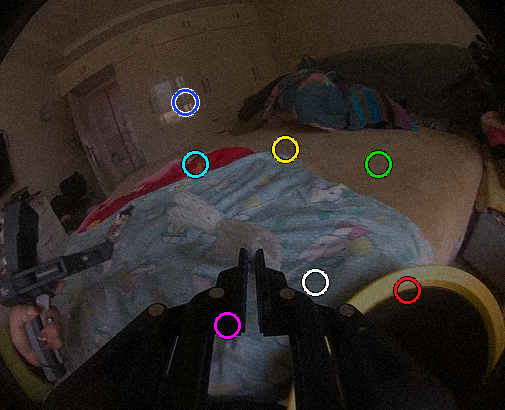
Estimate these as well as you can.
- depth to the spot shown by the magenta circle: 6 centimetres.
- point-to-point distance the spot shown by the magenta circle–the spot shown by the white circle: 19 centimetres.
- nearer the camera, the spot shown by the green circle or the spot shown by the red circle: The spot shown by the red circle.
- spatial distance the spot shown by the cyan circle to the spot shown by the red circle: 82 centimetres.
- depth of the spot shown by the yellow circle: 83 centimetres.
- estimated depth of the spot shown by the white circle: 22 centimetres.
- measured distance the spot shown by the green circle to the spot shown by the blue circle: 268 centimetres.
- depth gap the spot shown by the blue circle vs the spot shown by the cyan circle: 158 centimetres.
